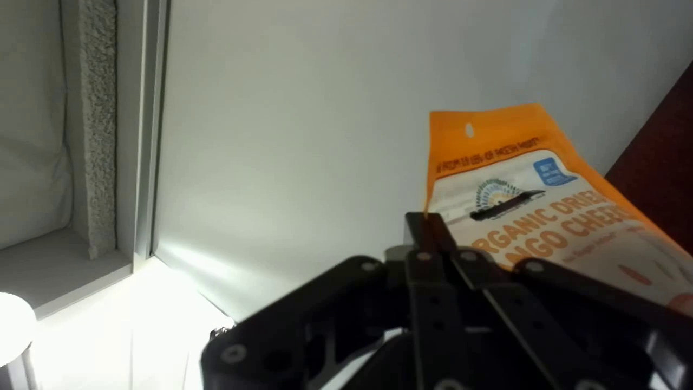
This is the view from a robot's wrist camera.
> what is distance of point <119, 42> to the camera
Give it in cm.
approximately 191.7 centimeters
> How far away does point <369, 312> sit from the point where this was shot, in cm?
approximately 12.3 centimeters
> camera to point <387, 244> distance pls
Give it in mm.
approximately 1578 millimeters
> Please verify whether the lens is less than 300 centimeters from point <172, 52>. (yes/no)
yes
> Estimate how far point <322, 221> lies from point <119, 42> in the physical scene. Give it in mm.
approximately 1321 millimeters
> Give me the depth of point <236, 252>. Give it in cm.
approximately 215.4 centimeters
